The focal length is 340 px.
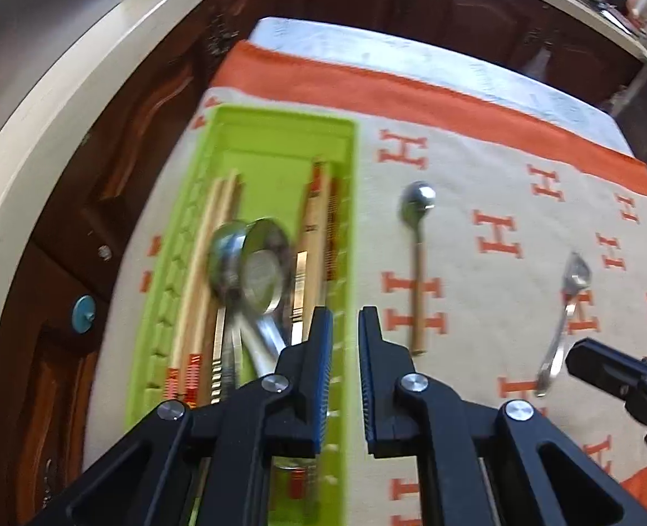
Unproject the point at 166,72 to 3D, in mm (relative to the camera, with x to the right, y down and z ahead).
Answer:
(-192, -218, 328)

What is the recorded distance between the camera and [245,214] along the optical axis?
0.843 ft

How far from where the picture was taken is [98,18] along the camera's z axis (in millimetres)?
210

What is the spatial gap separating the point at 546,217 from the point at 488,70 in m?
0.28

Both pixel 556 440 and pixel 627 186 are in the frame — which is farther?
pixel 627 186

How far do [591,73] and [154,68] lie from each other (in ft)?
3.72

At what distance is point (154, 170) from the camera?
0.38 m

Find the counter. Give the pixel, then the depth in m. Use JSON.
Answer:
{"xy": [374, 48], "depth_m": 0.392}

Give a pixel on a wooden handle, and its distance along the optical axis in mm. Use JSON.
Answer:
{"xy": [417, 263], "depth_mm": 257}

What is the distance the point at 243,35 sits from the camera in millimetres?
528

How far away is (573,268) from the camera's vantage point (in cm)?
27.6

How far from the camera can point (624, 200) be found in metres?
0.34

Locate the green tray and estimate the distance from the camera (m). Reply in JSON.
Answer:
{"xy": [189, 227], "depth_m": 0.224}

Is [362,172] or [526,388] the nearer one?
[526,388]

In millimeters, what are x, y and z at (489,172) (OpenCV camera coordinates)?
(169, -90, 311)

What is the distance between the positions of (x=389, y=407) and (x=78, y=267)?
30.2 centimetres

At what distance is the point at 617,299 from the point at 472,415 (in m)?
0.34

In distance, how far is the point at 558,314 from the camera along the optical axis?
0.25m

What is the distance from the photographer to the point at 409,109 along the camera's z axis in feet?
1.09

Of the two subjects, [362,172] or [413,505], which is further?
[362,172]
